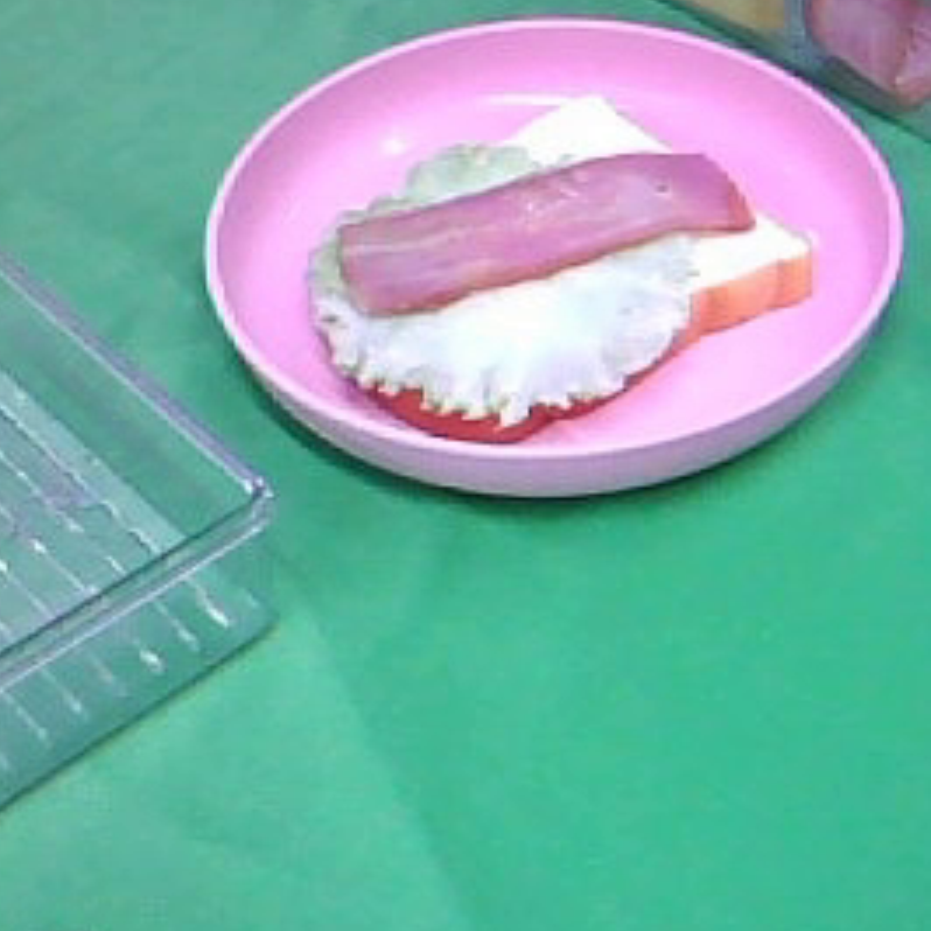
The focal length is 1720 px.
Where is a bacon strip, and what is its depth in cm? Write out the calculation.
Location: (551, 218)
Opposite edges: (343, 276), (726, 178)
Apparent span = sqrt((726 - 343)**2 + (276 - 178)**2) = 395 px
Actual span ~ 12.3 cm
Distance = focal length * actual span / apparent span = 1720 * 12.3 / 395 = 53.6 cm
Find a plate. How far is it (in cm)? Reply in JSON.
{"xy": [418, 96], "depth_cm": 58.3}
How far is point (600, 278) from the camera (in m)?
0.510
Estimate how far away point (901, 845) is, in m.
0.419
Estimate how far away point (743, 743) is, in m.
0.437
